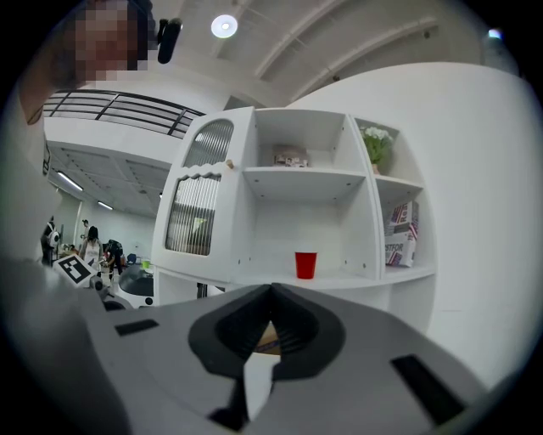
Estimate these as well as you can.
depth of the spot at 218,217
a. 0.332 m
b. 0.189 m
a.

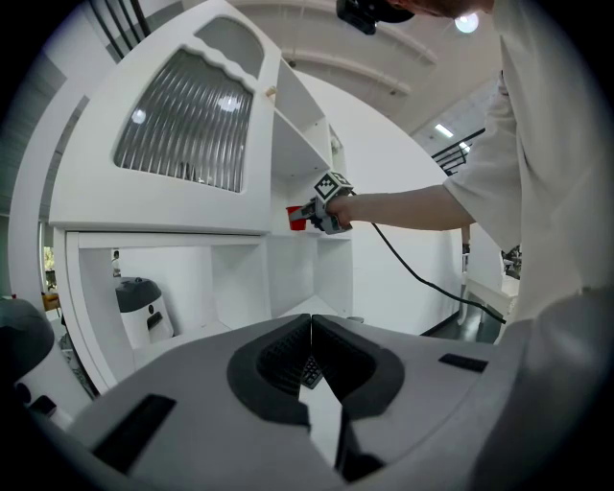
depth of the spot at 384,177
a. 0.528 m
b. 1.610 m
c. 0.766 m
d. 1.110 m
d.

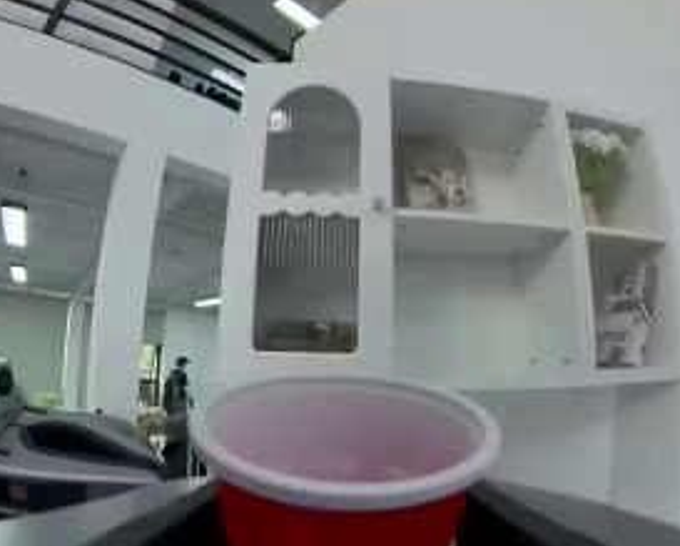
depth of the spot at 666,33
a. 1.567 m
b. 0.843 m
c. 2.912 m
b.

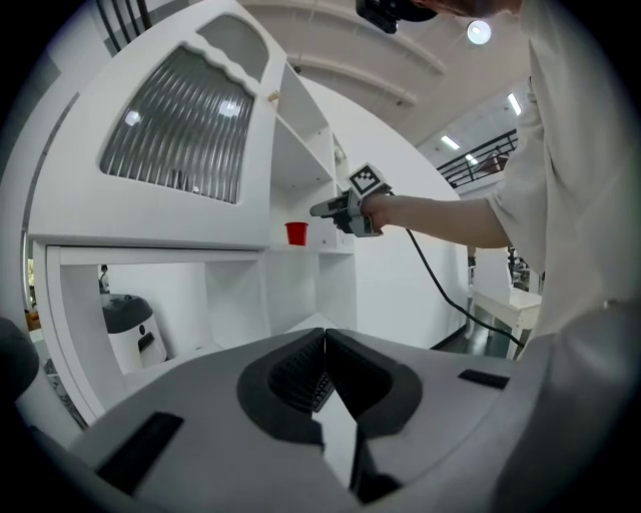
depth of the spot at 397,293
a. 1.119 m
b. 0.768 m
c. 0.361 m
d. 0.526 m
a.

